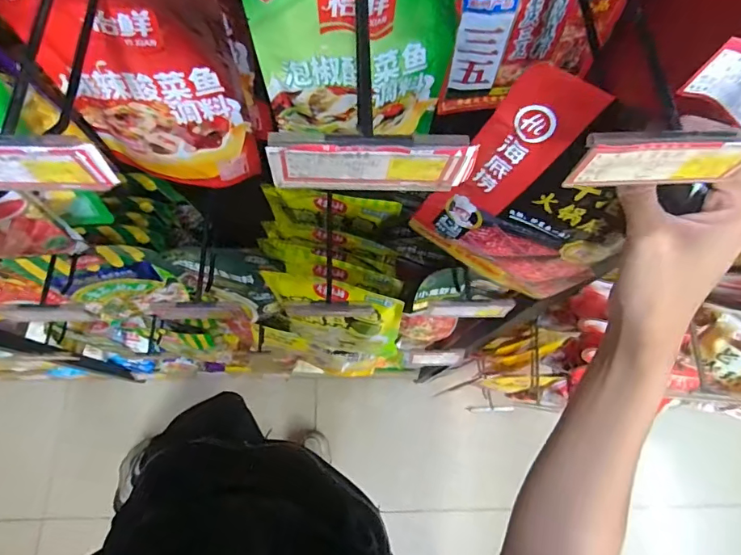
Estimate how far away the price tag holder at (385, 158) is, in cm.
24.6
